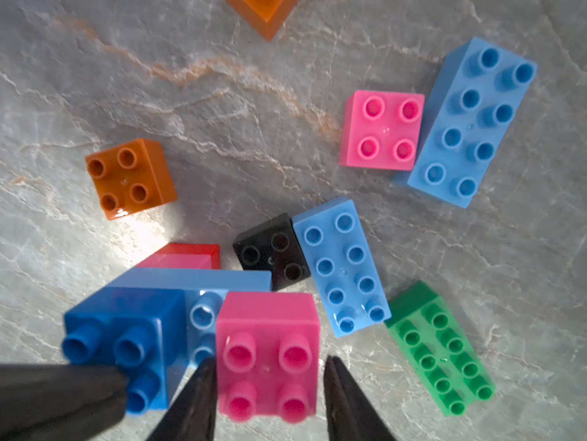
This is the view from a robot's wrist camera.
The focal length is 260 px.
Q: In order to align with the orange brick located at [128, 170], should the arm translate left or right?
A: left
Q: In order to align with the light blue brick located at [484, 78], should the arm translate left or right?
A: right
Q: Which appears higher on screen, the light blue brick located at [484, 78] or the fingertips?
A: the light blue brick located at [484, 78]
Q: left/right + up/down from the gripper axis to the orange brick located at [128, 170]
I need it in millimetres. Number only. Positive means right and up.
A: -70, 54
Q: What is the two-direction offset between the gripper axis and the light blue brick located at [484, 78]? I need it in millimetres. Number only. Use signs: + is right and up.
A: 95, 91
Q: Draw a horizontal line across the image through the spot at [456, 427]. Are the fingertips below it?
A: no
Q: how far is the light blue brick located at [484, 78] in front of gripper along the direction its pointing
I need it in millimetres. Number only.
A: 69
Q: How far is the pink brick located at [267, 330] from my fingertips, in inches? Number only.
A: 1.1
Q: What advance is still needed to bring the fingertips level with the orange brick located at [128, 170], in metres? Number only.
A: 0.062
